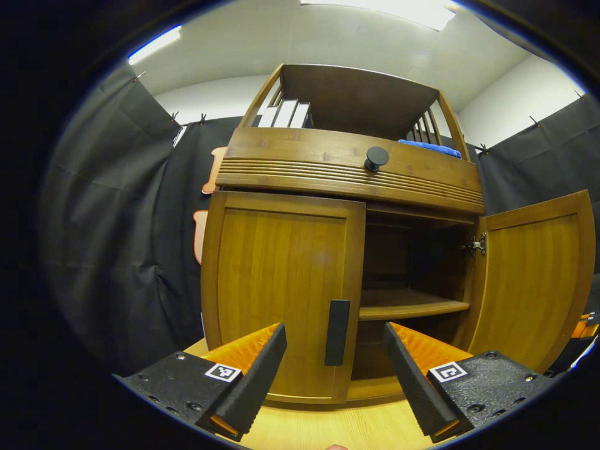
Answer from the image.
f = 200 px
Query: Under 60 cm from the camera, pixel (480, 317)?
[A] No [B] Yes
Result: B
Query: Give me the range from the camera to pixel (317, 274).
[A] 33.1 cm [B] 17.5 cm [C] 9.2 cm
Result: A
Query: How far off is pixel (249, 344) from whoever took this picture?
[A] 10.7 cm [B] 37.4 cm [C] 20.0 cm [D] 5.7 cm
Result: A
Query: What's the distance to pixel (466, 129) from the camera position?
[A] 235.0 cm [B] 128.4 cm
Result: B
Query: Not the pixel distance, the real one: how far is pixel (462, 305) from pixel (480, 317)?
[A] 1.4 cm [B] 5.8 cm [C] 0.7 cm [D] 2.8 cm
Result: B
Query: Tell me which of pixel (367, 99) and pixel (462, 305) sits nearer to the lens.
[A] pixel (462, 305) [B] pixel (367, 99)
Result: A
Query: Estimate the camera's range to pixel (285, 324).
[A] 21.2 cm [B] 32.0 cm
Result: B
